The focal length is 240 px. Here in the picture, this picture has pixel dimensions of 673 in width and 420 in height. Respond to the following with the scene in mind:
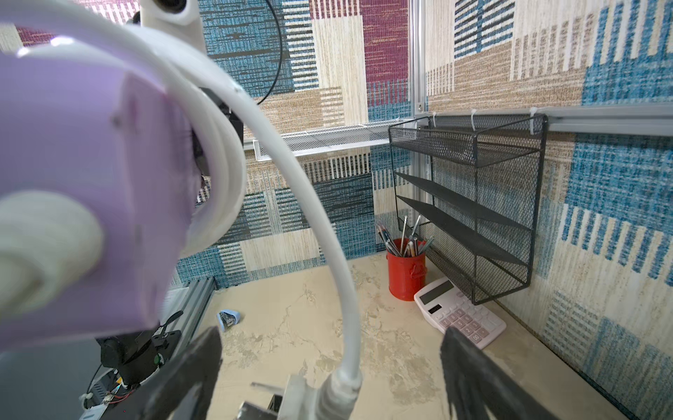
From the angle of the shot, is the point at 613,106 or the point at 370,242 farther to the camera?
the point at 370,242

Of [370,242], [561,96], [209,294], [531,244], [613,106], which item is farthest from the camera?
[370,242]

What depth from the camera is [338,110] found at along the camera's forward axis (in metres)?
0.711

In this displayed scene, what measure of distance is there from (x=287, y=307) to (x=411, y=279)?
323 millimetres

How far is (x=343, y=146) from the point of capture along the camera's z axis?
26.55 inches

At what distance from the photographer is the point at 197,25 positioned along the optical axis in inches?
7.40

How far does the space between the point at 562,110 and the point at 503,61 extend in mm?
166

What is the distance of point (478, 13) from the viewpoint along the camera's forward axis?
47.4 cm

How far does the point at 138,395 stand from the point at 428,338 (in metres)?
0.532

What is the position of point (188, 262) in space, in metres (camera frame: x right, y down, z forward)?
(-0.474, 0.166, 0.775)

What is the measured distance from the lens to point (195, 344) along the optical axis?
0.264ft

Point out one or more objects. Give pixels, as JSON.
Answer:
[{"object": "white plug", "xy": [302, 396]}]

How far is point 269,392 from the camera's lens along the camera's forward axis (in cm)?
43.1

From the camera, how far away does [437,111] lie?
0.663 m

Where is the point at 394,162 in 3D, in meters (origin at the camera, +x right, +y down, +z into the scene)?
(0.207, -0.141, 0.792)

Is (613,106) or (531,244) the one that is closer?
(613,106)

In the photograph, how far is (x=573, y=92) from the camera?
0.348 m

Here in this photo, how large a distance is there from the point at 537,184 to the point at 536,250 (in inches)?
5.53
